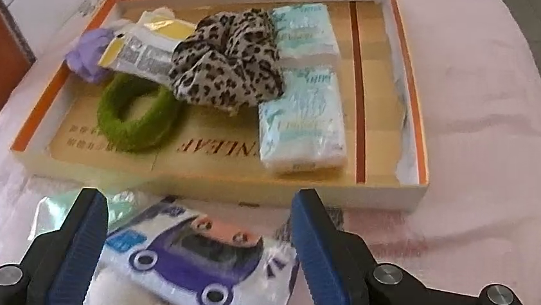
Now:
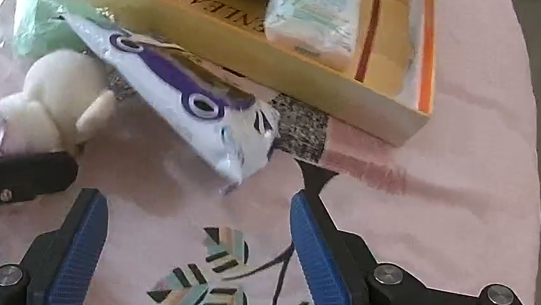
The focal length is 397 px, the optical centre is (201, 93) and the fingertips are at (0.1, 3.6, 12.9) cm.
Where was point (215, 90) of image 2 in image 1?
[224, 267]
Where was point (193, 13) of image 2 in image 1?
[198, 166]
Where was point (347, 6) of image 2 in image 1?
[327, 103]
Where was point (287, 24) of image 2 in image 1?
[278, 150]
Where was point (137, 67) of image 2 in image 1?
[158, 283]
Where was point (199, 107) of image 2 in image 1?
[212, 299]
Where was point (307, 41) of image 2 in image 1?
[300, 157]
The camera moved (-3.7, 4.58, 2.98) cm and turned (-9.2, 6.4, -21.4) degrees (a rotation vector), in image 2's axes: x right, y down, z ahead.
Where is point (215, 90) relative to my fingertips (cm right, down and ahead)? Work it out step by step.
Match in image 1: (224, 267)
Lens distortion: too large to triangulate
Depth by eye ≈ 15.7 cm
Right of the camera = (x - centre x) × depth / focal length = (215 - 201) × 15.7 / 397 = 0.6 cm
Down from the camera = (y - centre y) × depth / focal length = (90 - 93) × 15.7 / 397 = -0.1 cm
From the fingertips = (right, down, depth) - fingertips = (0.6, -0.1, 15.7) - (0.1, 3.6, 12.9) = (0.5, -3.7, 2.8) cm
Between the fingers? no
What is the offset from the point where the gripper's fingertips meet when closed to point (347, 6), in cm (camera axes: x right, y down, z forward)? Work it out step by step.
Match in image 1: (327, 103)
Lens distortion: too large to triangulate
Depth by eye ≈ 23.4 cm
Right of the camera ≈ 9.2 cm
Down from the camera ≈ -5.5 cm
From the fingertips = (right, down, depth) - fingertips = (9.2, -5.5, 23.4) - (0.1, 3.6, 12.9) = (9.1, -9.1, 10.5) cm
Between the fingers? no
